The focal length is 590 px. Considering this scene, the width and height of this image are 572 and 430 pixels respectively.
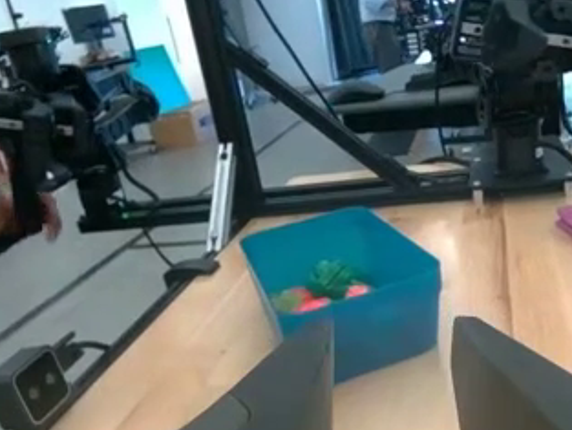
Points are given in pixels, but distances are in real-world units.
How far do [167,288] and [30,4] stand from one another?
4568 millimetres

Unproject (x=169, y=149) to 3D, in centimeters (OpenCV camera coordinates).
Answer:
(-89.8, -51.0, 474.3)

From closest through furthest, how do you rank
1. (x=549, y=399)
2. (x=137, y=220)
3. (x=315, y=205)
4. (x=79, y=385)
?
(x=549, y=399) < (x=79, y=385) < (x=315, y=205) < (x=137, y=220)

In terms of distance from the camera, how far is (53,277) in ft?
9.874

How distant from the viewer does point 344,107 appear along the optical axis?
115.1 cm

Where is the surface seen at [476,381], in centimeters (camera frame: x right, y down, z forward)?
(2.9, 2.5, 8.7)

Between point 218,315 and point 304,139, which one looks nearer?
point 218,315

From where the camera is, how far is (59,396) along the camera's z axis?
460 mm

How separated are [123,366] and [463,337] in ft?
1.530

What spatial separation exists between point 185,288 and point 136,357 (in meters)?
0.137

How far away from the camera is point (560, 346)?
1.317ft

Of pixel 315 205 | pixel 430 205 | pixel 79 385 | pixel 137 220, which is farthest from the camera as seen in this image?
pixel 137 220

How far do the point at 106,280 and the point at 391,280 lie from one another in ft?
8.062

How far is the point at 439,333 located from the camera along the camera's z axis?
45.4 cm

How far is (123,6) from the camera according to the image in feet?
15.289

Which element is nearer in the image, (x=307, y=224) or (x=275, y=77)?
(x=307, y=224)

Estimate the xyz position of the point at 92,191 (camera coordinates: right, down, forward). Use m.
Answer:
(-0.281, -0.034, 0.897)

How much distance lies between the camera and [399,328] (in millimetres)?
419

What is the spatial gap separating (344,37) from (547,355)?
15.251 feet

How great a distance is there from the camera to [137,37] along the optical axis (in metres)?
4.687

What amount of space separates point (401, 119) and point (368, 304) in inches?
30.15

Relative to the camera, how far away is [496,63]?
519mm

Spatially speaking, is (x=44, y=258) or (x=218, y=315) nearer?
(x=218, y=315)
